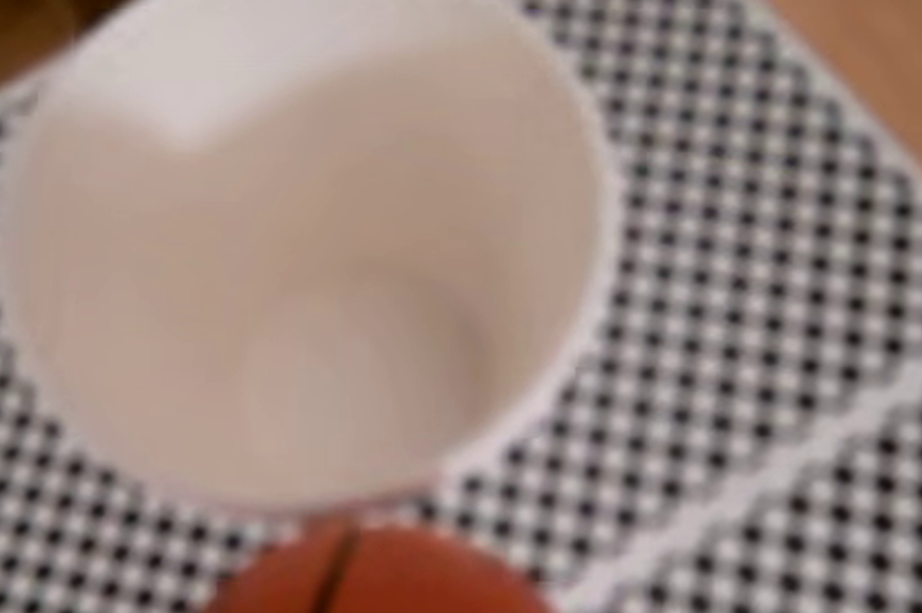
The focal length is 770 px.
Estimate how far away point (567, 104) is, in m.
0.11
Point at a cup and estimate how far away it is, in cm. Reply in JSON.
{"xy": [303, 236], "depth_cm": 15.9}
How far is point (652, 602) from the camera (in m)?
0.19
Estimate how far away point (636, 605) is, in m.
0.18
